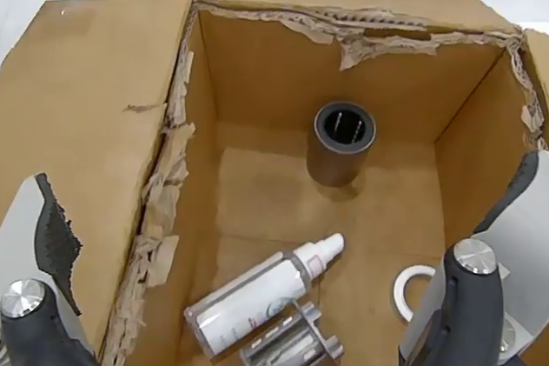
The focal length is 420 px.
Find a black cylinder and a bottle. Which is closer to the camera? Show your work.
Black cylinder: at (342, 135), depth ≈ 36.6 cm
Bottle: at (254, 297), depth ≈ 30.9 cm
Depths: 30.9 < 36.6
Closer: bottle
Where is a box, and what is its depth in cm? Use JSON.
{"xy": [165, 116], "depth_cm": 25.4}
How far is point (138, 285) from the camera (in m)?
0.214
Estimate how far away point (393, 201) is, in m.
0.377
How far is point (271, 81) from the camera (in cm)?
35.3
